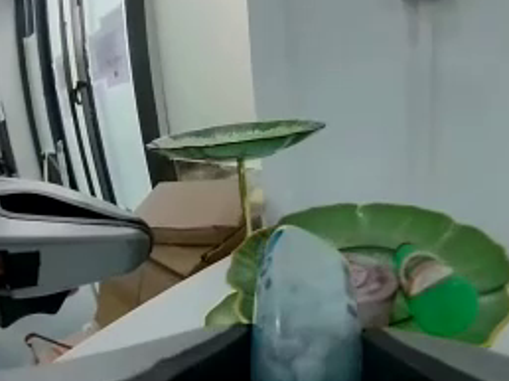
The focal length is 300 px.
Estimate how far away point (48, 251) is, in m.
0.109
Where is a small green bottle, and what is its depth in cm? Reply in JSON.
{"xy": [440, 297], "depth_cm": 14.2}
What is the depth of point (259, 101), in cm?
65.3
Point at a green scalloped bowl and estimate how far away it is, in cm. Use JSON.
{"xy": [239, 143], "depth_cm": 23.6}
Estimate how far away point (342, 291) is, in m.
0.106
